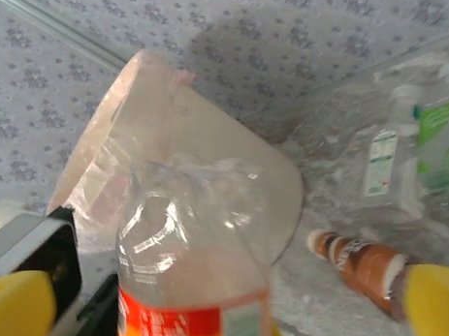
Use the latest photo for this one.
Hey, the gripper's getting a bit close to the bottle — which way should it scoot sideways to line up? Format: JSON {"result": "right"}
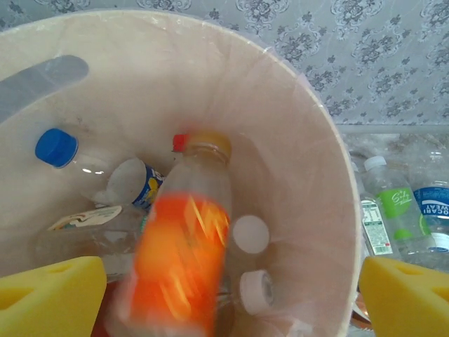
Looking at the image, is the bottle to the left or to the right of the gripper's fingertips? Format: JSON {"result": "left"}
